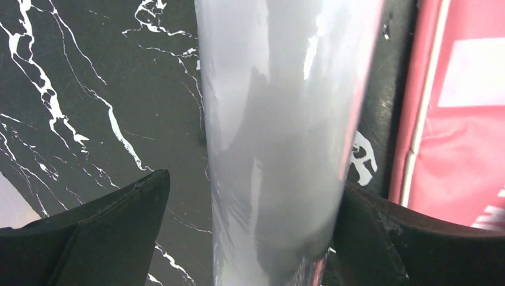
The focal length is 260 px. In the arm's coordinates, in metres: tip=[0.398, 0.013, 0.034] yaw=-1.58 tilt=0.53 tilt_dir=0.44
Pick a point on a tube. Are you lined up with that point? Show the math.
Tube: pixel (286, 50)
Going straight down, the gripper lands at: (250, 163)
Gap right in the image: about 0.026 m
Gap up in the image: about 0.071 m
Image right, in the arm's axes = (cos(yaw), sin(yaw)) = (cos(-1.58), sin(-1.58)) = (-0.009, -1.000)
Image up, in the arm's axes = (-sin(yaw), cos(yaw)) = (1.000, -0.009)
Move = gap right * image right + gap up * image up = 0.026 * (-0.009, -1.000) + 0.071 * (1.000, -0.009) = (0.071, -0.027) m
Target = tip + move = (0.398, 0.013) + (0.071, -0.027) = (0.469, -0.014) m
Length of the move = sqrt(0.071^2 + (-0.027)^2) = 0.076 m
Lined up (within 0.02 m)? 0.076 >= 0.02, so no
